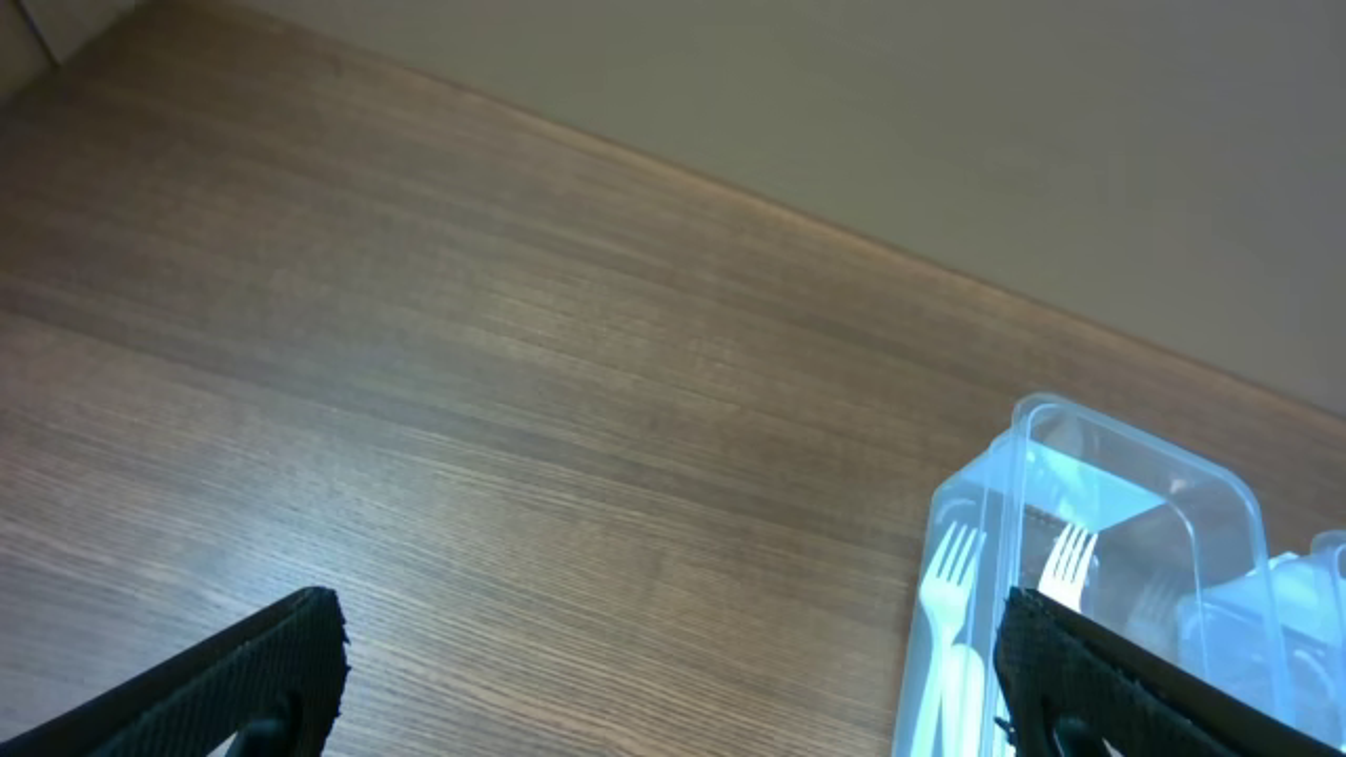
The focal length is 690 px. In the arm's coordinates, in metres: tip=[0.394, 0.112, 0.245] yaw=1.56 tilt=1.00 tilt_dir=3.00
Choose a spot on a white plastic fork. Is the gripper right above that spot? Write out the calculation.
White plastic fork: at (1073, 549)
Spot straight below the gripper: (558, 731)
Error right in the image: about 0.301 m
Error up in the image: about 0.103 m
Image right, in the arm's axes = (cos(yaw), sin(yaw)) = (cos(1.56), sin(1.56)) = (0.011, 1.000)
Image up, in the arm's axes = (-sin(yaw), cos(yaw)) = (-1.000, 0.011)
Move = error right * image right + error up * image up = 0.301 * (0.011, 1.000) + 0.103 * (-1.000, 0.011) = (-0.100, 0.302) m
New position = tip + move = (0.394, 0.112) + (-0.100, 0.302) = (0.294, 0.414) m
Distance to move = sqrt((-0.100)^2 + 0.302^2) = 0.318 m
Lined up (within 0.02 m)? 0.318 >= 0.02, so no
